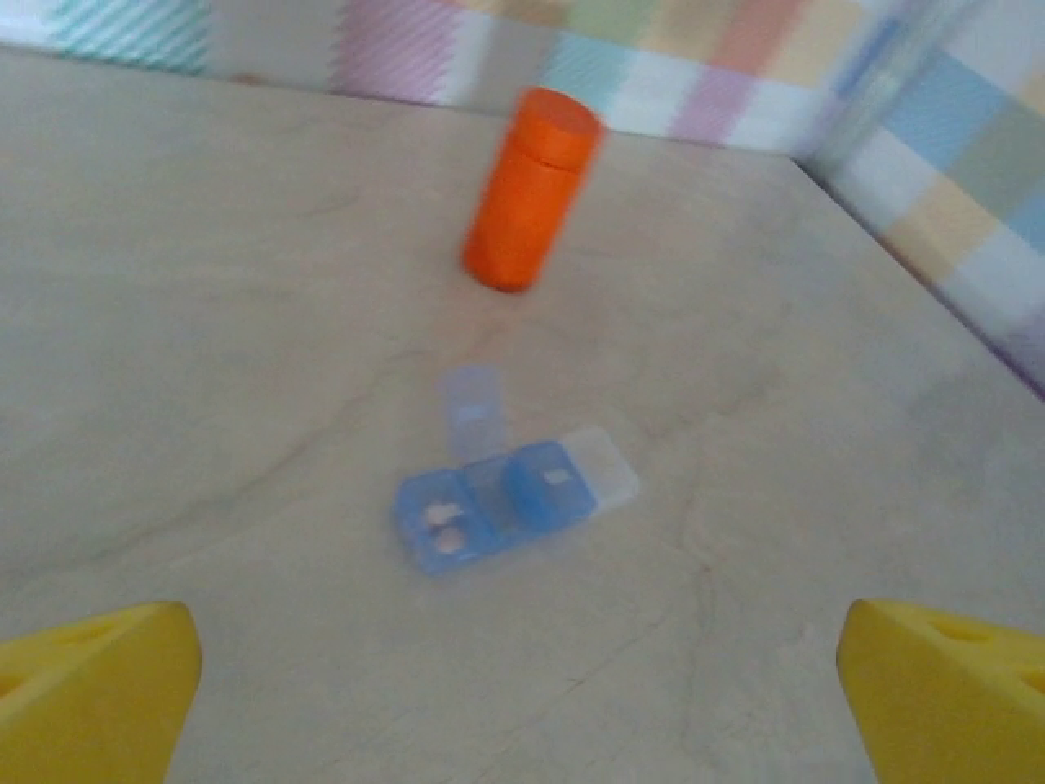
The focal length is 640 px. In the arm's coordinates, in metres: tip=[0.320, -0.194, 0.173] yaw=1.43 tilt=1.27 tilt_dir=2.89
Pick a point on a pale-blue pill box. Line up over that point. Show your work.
Pale-blue pill box: at (506, 498)
Spot straight below the gripper: below the picture
Gap right in the picture ≈ 0.043 m
Gap up in the picture ≈ 0.126 m
Picture right, in the arm's axes = (cos(yaw), sin(yaw)) = (cos(1.43), sin(1.43)) = (0.140, 0.990)
Picture up, in the arm's axes = (-sin(yaw), cos(yaw)) = (-0.990, 0.140)
Move = gap right · picture right + gap up · picture up = 0.043 · (0.140, 0.990) + 0.126 · (-0.990, 0.140) = (-0.119, 0.060) m
Goal = tip + move = (0.320, -0.194) + (-0.119, 0.060) = (0.201, -0.134) m
Distance to move = √((-0.119)² + 0.060²) = 0.133 m
Lined up already (within 0.02 m)? 0.133 ≥ 0.02, so no
